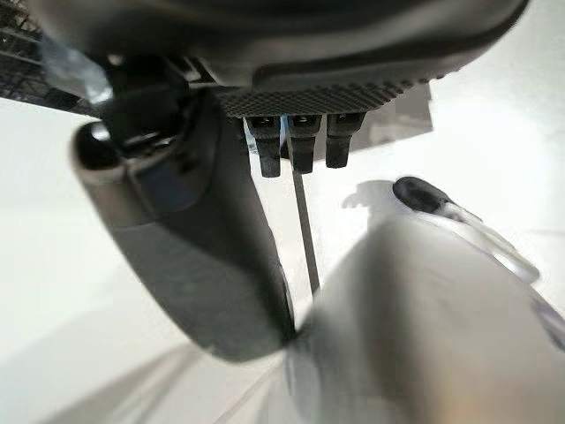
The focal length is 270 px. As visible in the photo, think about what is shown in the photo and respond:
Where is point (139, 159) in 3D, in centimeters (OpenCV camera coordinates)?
(-2.5, -1.1, 4.7)

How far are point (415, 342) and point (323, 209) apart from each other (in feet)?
2.177

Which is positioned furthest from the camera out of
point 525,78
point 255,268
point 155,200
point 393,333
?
point 525,78

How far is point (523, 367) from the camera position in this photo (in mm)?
72

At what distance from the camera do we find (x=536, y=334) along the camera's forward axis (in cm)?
8.3

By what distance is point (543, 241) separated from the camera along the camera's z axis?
536mm

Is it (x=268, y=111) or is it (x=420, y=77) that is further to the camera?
(x=268, y=111)

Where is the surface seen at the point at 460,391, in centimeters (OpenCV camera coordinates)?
(4.5, 4.3, 6.6)

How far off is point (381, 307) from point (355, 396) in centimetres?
3.6

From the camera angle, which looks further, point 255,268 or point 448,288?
point 448,288

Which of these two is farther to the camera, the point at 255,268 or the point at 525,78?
the point at 525,78

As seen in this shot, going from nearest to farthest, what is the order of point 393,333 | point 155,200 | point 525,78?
1. point 155,200
2. point 393,333
3. point 525,78

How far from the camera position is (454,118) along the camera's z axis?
1.957 feet

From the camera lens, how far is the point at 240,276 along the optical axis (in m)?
0.067

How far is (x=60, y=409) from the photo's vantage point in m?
0.242

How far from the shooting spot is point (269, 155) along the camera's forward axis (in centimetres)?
15.6

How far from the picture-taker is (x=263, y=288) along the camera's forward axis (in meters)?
0.074

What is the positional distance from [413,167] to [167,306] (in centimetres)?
68.0

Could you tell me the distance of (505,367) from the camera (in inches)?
2.85

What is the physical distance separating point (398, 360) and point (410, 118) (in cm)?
66.7

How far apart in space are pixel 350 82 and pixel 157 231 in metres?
0.054

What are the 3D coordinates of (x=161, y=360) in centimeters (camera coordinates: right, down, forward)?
(-15.0, 17.6, 33.5)

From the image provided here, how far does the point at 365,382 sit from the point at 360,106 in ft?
0.333
